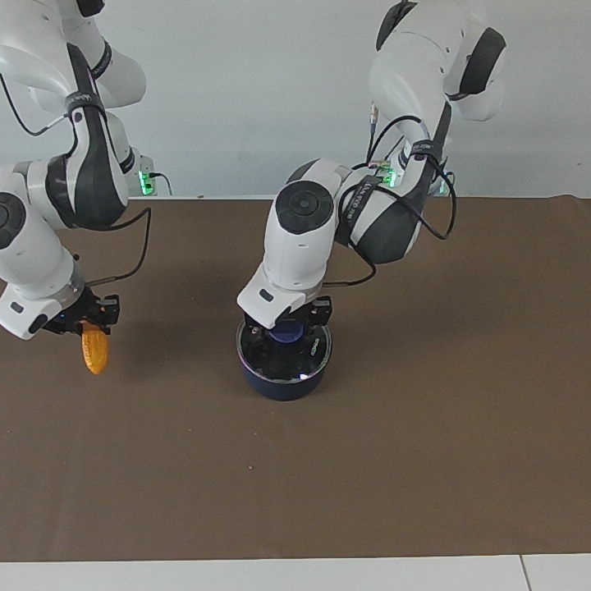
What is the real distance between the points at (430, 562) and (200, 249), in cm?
75.3
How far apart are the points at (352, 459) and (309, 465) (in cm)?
7.7
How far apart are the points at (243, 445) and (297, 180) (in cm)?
49.4
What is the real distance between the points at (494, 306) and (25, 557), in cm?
97.6
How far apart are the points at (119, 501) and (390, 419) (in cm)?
48.8
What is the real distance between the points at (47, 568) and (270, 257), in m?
0.589
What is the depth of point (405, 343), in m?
1.013
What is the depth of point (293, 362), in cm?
92.4
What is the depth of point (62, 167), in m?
0.647
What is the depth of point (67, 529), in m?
0.798
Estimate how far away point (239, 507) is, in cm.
82.3
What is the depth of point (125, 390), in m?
0.942
